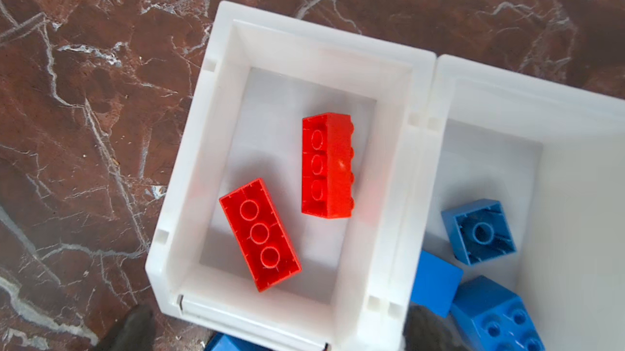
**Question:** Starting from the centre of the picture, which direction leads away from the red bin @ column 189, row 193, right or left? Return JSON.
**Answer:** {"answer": "right"}

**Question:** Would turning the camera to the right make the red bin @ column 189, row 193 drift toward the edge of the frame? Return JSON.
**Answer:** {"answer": "yes"}

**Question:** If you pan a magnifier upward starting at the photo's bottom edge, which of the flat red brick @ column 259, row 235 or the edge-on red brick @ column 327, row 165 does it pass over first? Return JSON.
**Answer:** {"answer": "the flat red brick"}

